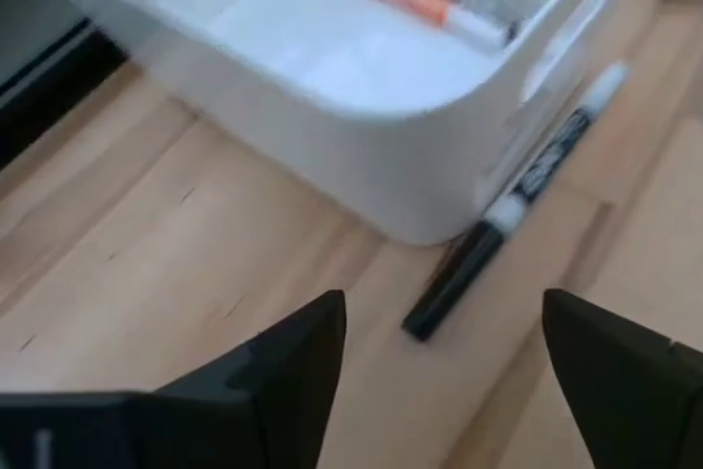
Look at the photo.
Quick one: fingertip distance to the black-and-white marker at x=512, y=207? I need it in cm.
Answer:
5.6
